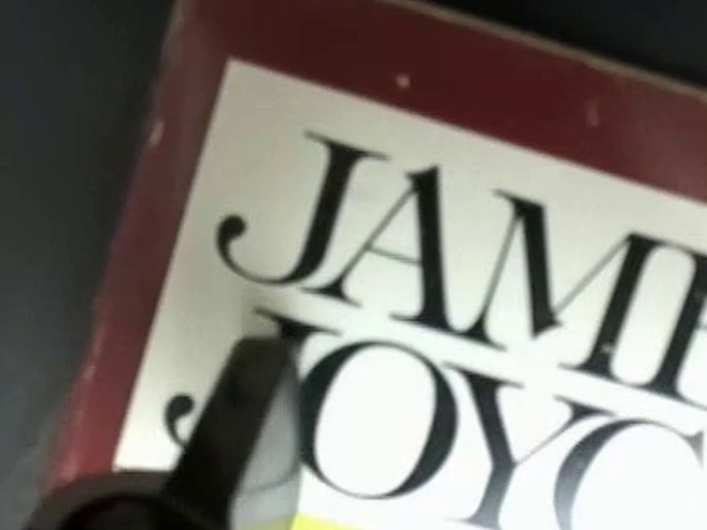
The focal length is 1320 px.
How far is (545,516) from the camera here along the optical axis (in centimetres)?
15.8

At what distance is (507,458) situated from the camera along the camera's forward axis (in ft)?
0.515

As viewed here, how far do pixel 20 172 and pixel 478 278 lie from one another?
57 millimetres

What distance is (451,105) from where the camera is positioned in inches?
5.91

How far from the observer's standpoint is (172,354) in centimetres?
15.6

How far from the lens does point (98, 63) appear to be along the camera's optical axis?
0.158 metres

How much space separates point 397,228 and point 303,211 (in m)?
0.011

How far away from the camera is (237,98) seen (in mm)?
150

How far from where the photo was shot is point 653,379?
155 mm

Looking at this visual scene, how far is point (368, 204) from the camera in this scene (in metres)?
0.152

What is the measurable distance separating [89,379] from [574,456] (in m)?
0.058

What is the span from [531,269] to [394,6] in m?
0.034

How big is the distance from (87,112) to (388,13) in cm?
3.9

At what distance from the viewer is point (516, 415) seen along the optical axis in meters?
0.156

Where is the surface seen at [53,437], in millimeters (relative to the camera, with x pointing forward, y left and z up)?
(169, 38, -22)

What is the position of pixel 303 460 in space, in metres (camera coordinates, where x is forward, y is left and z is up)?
(0.158, 0.006, -0.023)

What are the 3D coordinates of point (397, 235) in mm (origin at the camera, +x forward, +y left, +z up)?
(153, -5, 3)
